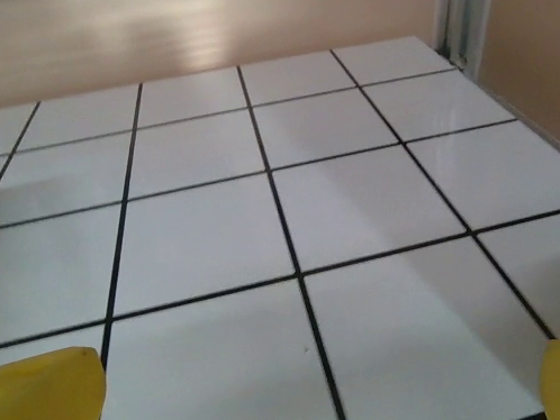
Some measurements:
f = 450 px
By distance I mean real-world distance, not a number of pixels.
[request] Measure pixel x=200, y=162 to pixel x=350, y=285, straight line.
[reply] 0.160 m
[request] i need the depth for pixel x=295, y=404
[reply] 0.185 m
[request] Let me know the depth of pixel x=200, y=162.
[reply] 0.333 m
